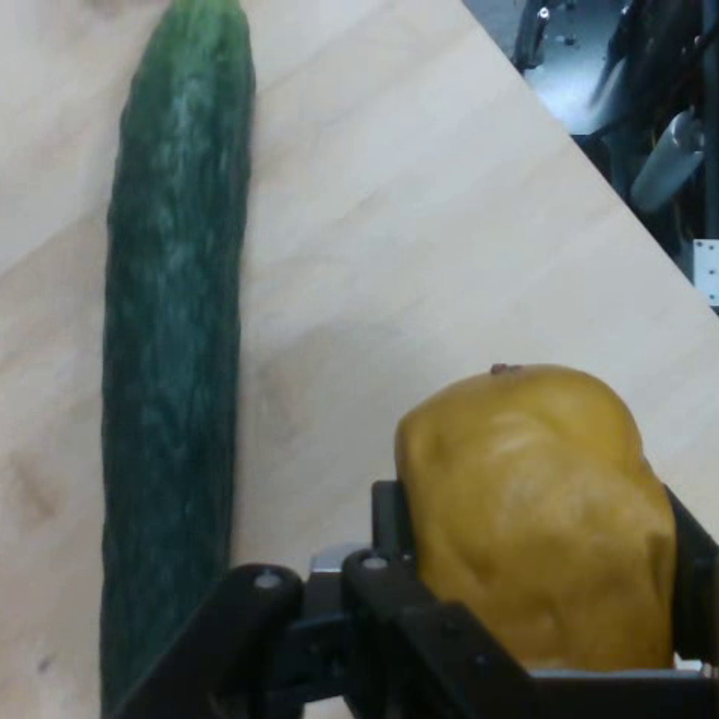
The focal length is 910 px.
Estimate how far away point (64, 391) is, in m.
0.284
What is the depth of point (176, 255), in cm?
24.6
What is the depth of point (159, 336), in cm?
24.2
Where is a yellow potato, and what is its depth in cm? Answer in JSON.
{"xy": [536, 516], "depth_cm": 15.0}
